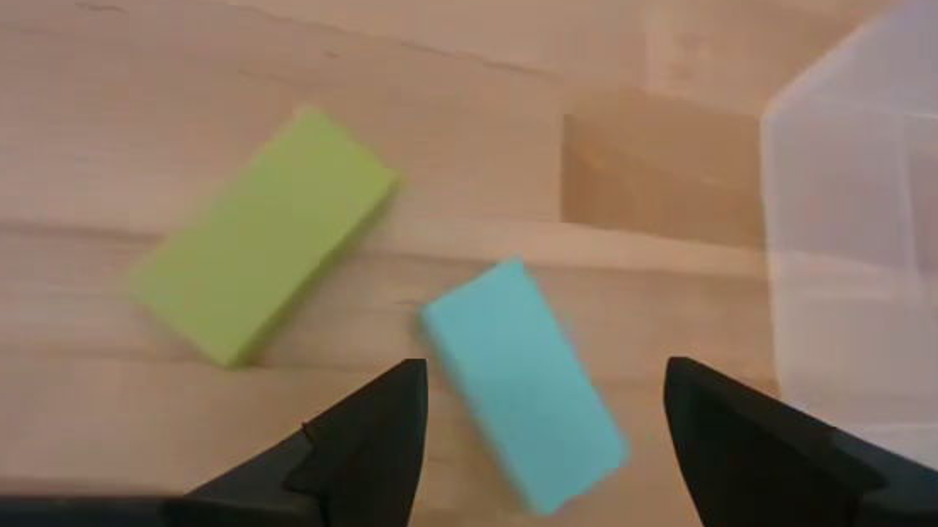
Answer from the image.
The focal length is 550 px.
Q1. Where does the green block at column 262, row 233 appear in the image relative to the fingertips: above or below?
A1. above

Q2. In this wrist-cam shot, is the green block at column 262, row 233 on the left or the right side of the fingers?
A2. left

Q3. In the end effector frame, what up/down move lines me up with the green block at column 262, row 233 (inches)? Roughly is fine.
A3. 1 inch up

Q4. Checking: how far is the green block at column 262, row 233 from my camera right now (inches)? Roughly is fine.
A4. around 5 inches

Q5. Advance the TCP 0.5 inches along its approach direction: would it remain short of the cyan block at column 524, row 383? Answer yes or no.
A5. yes

